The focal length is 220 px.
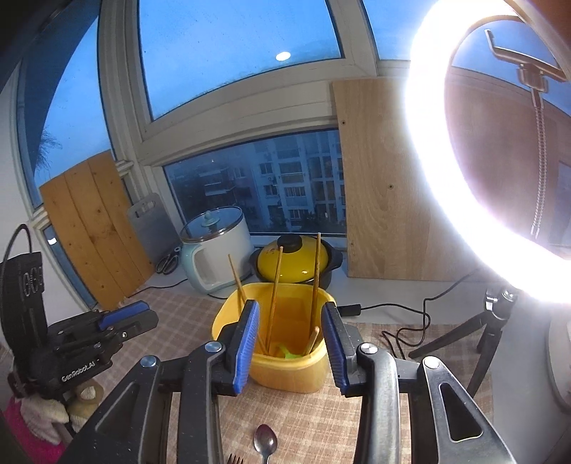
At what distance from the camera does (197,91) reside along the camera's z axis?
17.09 inches

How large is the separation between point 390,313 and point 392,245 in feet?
0.454

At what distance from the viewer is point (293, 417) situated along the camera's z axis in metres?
0.253

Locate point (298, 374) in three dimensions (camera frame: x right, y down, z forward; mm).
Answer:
(13, 144, 222)

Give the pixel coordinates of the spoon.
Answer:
[265,441]

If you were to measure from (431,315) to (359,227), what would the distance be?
232 millimetres

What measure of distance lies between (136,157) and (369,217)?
0.735m

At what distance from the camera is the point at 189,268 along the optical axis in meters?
0.451

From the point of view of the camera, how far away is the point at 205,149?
1.690ft

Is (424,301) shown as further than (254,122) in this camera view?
No

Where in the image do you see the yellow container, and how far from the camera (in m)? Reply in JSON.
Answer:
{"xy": [286, 371], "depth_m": 0.220}

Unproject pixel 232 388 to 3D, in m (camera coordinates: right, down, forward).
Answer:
(-0.019, 0.048, 0.063)

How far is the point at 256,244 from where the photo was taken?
64.7 centimetres

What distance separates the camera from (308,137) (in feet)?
1.527

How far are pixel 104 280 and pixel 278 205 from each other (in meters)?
0.575

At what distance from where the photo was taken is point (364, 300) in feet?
1.387

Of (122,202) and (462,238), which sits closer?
(462,238)

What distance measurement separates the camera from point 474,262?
1.165ft
